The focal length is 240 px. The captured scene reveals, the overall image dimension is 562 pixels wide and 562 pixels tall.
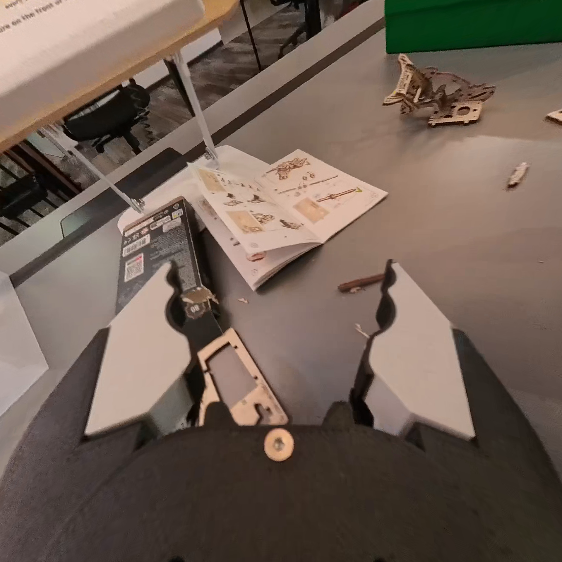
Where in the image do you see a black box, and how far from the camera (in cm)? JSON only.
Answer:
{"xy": [161, 243], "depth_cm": 27.1}

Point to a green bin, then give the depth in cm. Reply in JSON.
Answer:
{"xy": [471, 24], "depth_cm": 33.8}

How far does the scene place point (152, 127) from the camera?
2.649 m

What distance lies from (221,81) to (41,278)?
3.479 metres

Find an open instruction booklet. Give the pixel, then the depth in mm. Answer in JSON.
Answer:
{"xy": [289, 207], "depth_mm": 279}

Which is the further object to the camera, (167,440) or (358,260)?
(358,260)

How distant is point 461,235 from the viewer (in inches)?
8.02

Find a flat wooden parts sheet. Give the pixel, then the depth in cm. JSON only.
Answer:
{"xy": [240, 386], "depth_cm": 18.9}

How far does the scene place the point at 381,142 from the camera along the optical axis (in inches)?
11.83

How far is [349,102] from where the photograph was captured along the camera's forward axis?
0.379m

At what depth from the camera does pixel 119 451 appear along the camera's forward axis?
52mm

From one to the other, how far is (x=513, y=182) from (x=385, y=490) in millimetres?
283

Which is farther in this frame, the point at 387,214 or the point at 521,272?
the point at 387,214

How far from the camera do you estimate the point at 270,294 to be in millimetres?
228

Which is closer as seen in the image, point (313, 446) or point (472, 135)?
point (313, 446)

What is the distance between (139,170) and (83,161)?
246 mm

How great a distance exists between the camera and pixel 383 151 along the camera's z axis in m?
0.291

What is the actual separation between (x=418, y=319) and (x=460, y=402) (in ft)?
0.102

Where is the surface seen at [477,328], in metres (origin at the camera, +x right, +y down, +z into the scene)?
(0.137, 0.033, 0.164)

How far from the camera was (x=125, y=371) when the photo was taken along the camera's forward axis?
0.068m

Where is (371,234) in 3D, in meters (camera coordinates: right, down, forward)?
(0.088, -0.046, 0.231)
